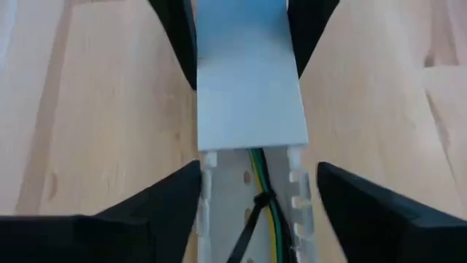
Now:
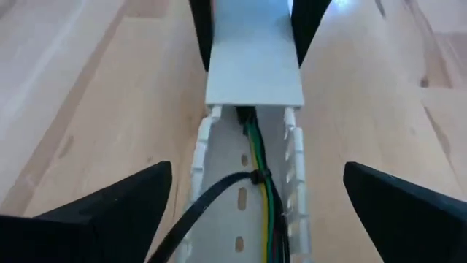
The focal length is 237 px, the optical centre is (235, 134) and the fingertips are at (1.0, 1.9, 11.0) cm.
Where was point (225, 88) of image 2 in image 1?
[218, 128]
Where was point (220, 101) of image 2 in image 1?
[214, 147]
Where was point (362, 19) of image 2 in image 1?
out of view
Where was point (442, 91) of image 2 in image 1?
[447, 71]
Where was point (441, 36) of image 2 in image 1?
out of view
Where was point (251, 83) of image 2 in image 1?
[245, 118]
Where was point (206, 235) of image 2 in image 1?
out of view
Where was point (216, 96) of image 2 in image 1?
[209, 142]
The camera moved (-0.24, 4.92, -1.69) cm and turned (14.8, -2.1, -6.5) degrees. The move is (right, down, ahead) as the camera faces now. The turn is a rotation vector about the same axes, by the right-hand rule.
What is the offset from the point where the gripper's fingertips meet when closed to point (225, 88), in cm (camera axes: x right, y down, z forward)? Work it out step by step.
Match in image 1: (218, 128)
Lens distortion: small
Without the rotation = (218, 128) rotated by (-14.8, 2.1, 6.5) degrees = (224, 189)
Parallax in y = 189 - 88 = 101 px
Pixels from centre = 189 - 134 = 55 px
Depth = (focal length * move down - pixels from centre * move ahead) / parallax = (237 * 4.92 - 55 * (-1.69)) / 101 = (1166.04 - (-92.95)) / 101 = 1258.99 / 101 = 12.5 cm
Right of the camera = (x - centre x) * depth / focal length = (225 - 235) * 12.5 / 237 = -0.5 cm
Down from the camera = (y - centre y) * depth / focal length = (88 - 134) * 12.5 / 237 = -2.4 cm
Offset = (right, down, depth) - fingertips = (-0.5, -2.4, 12.5) - (1.0, 1.9, 11.0) = (-1.5, -4.3, 1.5) cm
Between the fingers? no
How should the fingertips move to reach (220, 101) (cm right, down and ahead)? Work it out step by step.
Match in image 1: (214, 147)
Lens distortion: small
Without the rotation = (214, 147) rotated by (-14.8, 2.1, 6.5) degrees = (217, 208)
Parallax in y = 208 - 101 = 107 px
Pixels from centre = 208 - 134 = 74 px
Depth = (focal length * move down - pixels from centre * move ahead) / parallax = (237 * 4.92 - 74 * (-1.69)) / 107 = (1166.04 - (-125.06)) / 107 = 1291.1 / 107 = 12.1 cm
Right of the camera = (x - centre x) * depth / focal length = (220 - 235) * 12.1 / 237 = -0.8 cm
Down from the camera = (y - centre y) * depth / focal length = (101 - 134) * 12.1 / 237 = -1.7 cm
Offset = (right, down, depth) - fingertips = (-0.8, -1.7, 12.1) - (1.0, 1.9, 11.0) = (-1.8, -3.6, 1.1) cm
Between the fingers? no
